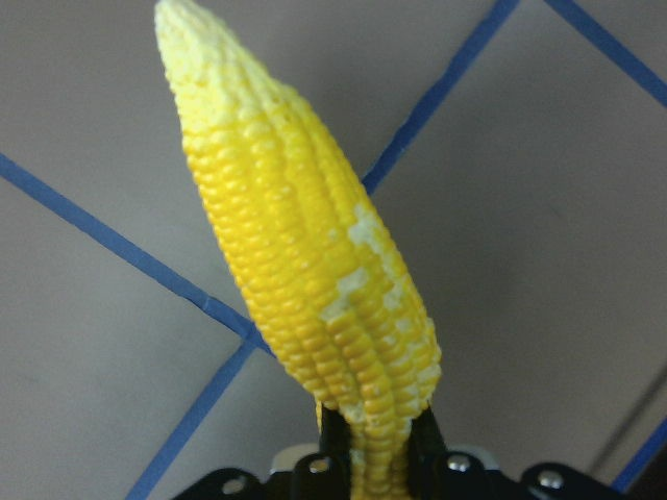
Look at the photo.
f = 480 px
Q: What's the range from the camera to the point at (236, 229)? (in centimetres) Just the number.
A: 12.1
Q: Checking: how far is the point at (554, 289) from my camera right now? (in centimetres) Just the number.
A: 28.0
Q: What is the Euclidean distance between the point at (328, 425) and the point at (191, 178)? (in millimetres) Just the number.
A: 167
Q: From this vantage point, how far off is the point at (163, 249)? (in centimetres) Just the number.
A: 26.2
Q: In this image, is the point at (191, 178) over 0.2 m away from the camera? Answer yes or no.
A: Yes.
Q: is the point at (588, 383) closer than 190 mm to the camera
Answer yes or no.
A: No.
